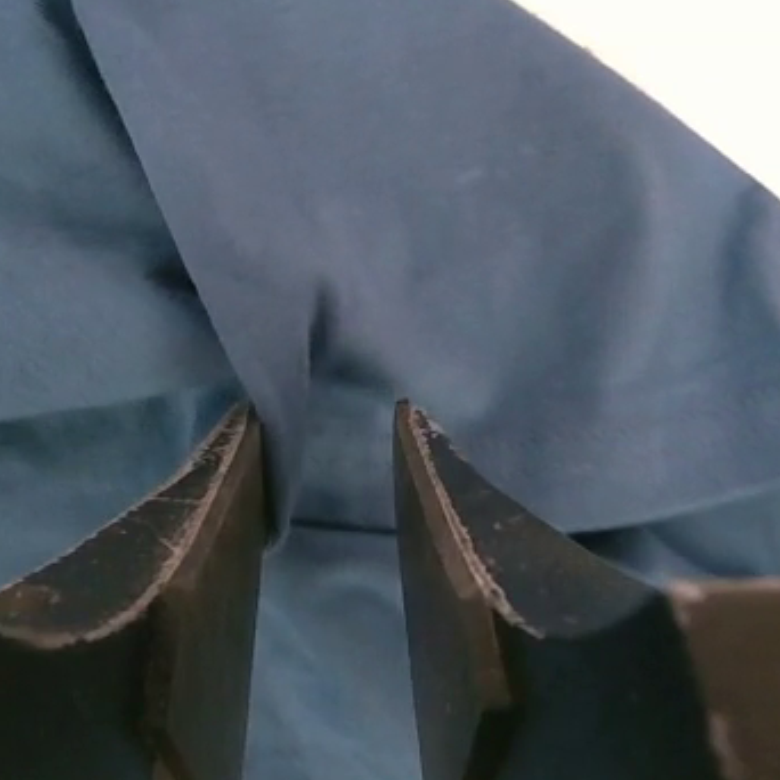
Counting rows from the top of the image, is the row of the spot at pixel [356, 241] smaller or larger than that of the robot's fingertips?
The row number is smaller for the spot at pixel [356, 241].
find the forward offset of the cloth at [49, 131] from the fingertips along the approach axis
Along where the gripper points, the separation between its tips and the cloth at [49, 131] is 2.0 inches.
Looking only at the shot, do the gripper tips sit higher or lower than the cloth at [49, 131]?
The gripper tips are lower in the shot.
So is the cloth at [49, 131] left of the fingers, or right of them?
The cloth at [49, 131] is positioned to the gripper's left.
